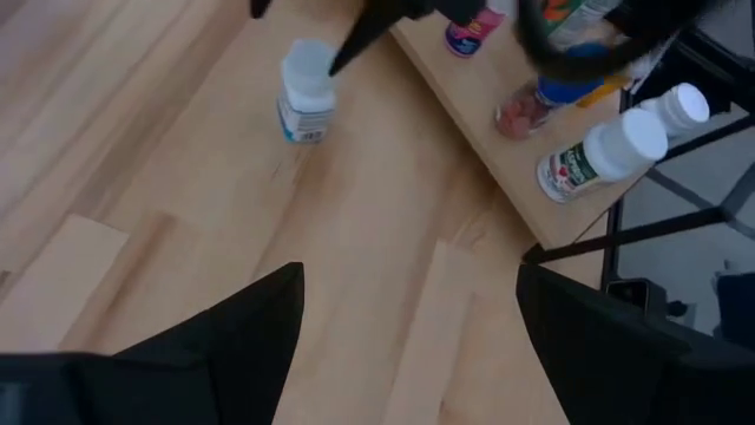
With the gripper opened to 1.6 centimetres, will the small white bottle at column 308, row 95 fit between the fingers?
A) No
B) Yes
A)

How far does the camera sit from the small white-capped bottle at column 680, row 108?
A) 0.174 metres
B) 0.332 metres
B)

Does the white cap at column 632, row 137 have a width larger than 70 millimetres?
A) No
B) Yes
A)

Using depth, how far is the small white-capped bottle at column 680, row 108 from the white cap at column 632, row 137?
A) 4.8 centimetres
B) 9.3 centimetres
B)

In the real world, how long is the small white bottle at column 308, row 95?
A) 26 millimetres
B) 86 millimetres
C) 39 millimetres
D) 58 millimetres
B)

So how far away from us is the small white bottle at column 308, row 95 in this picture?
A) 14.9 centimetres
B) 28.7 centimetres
B)

